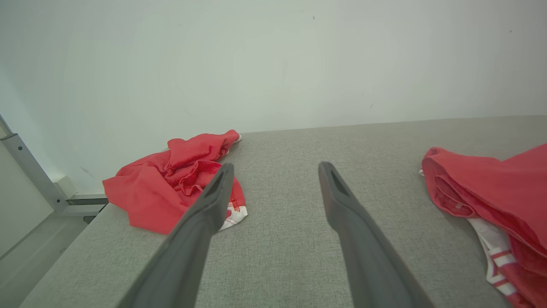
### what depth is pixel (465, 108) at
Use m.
About 0.643m.

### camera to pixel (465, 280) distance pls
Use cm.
It's 18.5cm away.

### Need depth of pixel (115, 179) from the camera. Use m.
It's 0.344m away.

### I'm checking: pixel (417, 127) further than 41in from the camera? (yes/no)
no

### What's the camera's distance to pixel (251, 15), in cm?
Somewhere near 53.9cm.

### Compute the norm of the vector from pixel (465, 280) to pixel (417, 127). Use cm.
Around 35.7cm, point to point.

